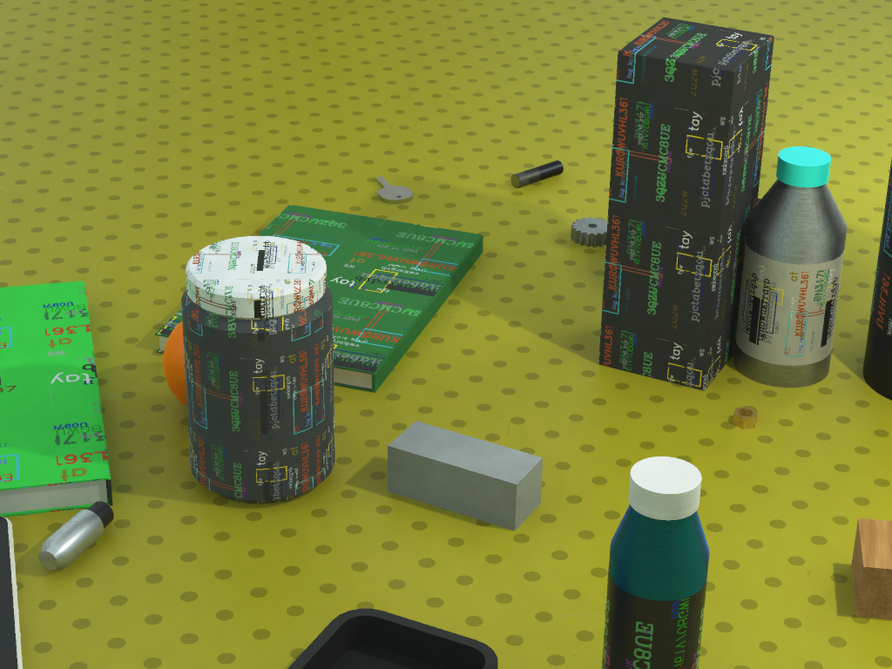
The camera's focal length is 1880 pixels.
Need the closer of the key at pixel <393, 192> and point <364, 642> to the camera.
point <364, 642>
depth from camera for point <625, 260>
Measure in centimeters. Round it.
110 centimeters
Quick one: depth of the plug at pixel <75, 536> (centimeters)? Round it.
94 centimeters
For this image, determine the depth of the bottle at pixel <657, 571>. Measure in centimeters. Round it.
79 centimeters
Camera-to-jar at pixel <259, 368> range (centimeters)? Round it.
95 centimeters
